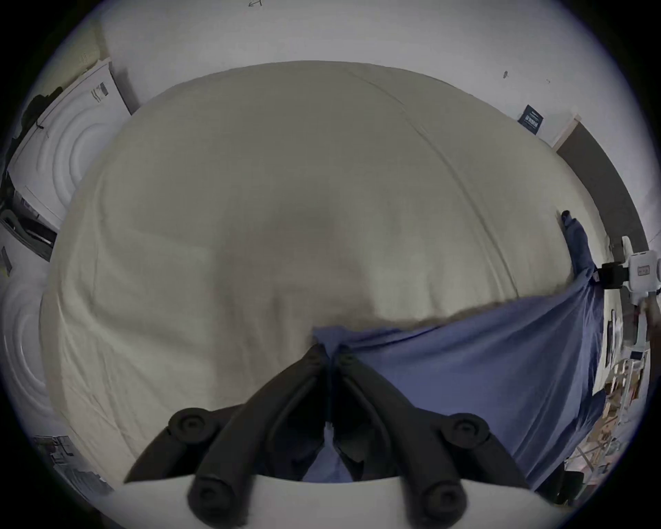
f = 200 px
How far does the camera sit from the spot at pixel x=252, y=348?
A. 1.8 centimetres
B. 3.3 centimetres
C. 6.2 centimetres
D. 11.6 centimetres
D

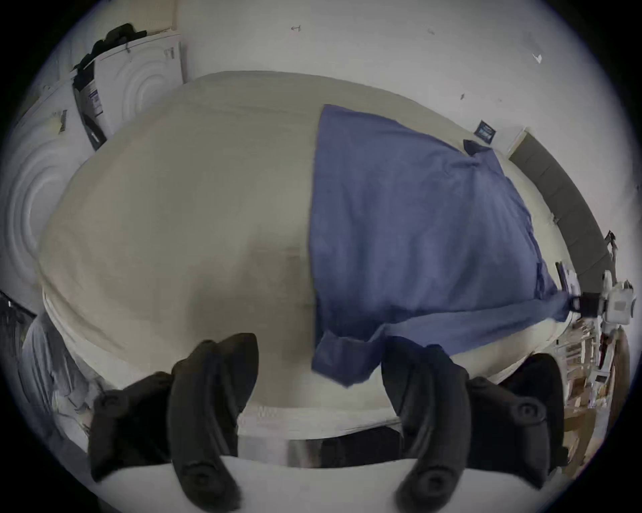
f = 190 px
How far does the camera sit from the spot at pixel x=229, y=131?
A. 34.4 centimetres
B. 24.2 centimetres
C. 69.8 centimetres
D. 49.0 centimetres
B

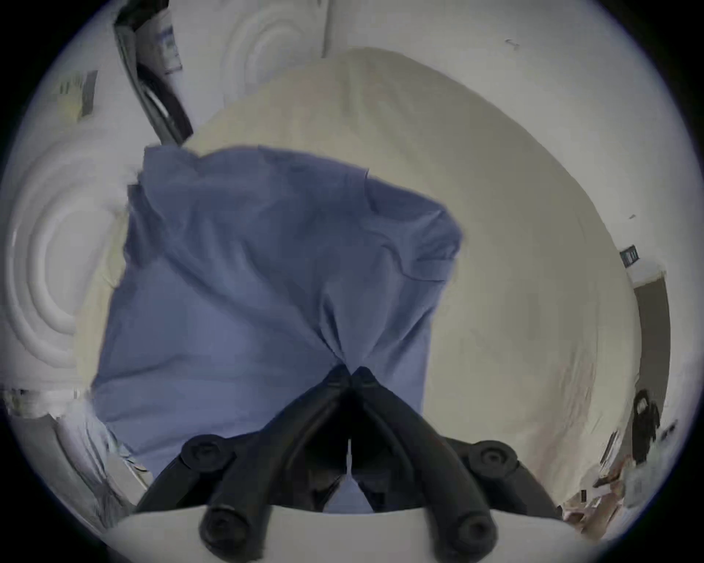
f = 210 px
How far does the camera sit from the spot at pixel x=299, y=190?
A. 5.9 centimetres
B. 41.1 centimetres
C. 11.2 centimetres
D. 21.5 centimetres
D

